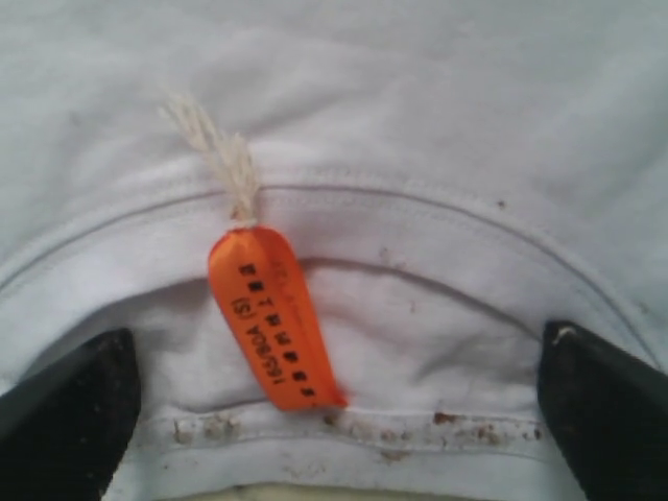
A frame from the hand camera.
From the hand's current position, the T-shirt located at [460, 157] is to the right.
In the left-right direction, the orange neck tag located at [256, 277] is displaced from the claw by 1.7 centimeters to the left.
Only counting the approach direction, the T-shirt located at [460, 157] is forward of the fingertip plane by 0.8 centimeters.
